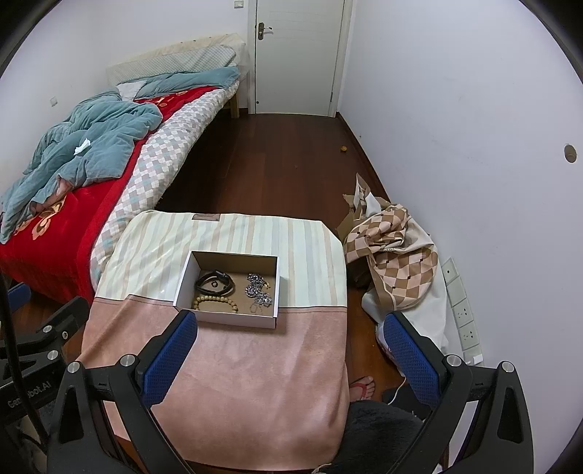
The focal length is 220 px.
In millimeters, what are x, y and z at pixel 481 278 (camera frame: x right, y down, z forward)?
(631, 102, 540)

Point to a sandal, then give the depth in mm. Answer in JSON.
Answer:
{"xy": [363, 388], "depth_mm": 669}

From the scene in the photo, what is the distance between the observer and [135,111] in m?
0.748

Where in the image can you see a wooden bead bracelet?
(215, 303)

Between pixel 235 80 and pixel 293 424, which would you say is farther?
pixel 235 80

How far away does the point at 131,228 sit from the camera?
0.510 meters

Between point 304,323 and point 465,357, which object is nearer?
point 304,323

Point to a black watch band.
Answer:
[215,283]

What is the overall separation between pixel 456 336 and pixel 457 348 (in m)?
0.048

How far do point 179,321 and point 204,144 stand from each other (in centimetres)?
188.5

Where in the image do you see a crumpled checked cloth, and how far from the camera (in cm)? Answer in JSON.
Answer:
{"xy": [397, 252], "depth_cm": 79.9}

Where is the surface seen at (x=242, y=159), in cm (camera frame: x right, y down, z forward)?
(-34.3, -63.7, 151.1)

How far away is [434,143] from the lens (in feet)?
2.431

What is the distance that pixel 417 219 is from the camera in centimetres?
95.3

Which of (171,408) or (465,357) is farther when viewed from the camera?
(465,357)

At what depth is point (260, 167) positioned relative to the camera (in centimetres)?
145.2

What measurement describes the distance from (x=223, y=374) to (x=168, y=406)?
0.134m

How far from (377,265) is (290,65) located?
6.657 ft

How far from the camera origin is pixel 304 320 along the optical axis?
41.8cm

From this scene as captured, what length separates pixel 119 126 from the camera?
65.6 centimetres

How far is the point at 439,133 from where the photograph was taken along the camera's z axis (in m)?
0.694

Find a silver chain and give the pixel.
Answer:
(259, 292)
